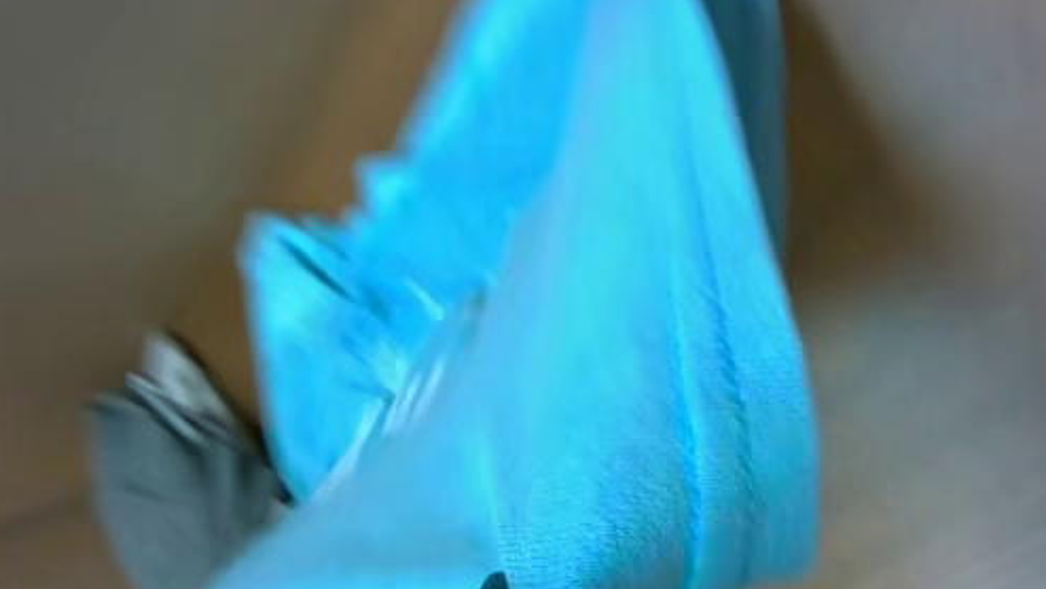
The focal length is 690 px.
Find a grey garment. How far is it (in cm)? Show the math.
Pixel: (189, 492)
Opposite edges: (105, 394), (228, 561)
Apparent size = √((228 - 105)² + (561 - 394)²) = 207 px
Actual size ≈ 23.6 cm
Depth = focal length · actual size / apparent size = 690 · 23.6 / 207 = 78.7 cm
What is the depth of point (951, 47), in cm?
33.9
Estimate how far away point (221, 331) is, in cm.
76.3
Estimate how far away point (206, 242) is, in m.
0.69
